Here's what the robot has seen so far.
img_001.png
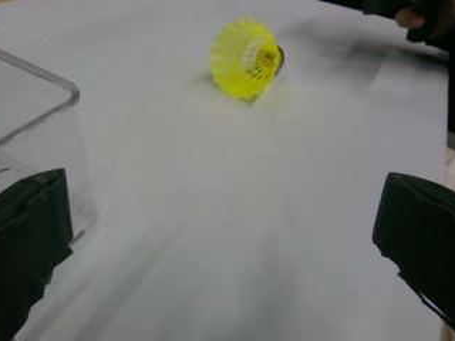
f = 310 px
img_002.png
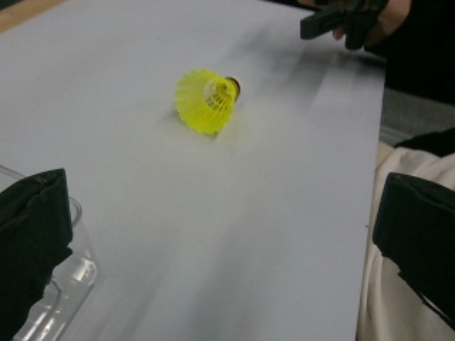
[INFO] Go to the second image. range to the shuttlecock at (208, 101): 13.3 in
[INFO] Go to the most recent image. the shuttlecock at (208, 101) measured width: 2.4 in
